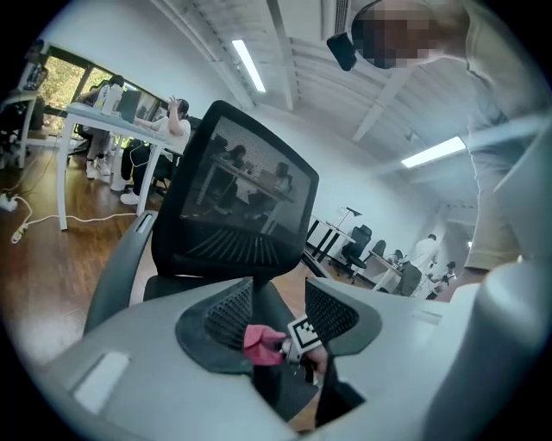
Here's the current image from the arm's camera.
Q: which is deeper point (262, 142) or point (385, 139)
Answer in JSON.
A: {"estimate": "point (385, 139)"}
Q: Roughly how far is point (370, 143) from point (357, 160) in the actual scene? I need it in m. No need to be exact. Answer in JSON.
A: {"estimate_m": 0.5}
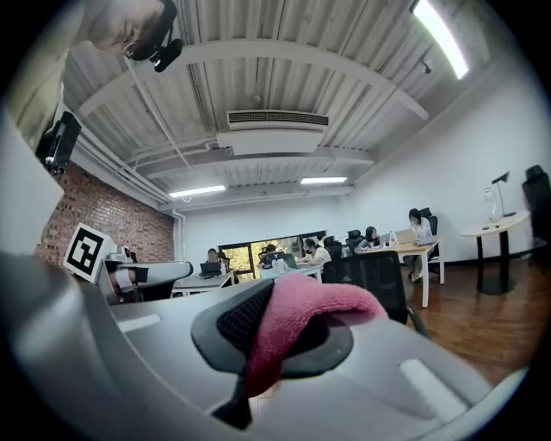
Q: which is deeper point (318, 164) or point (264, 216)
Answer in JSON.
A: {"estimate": "point (264, 216)"}
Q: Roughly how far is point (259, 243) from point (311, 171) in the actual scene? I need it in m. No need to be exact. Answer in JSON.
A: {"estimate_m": 2.5}
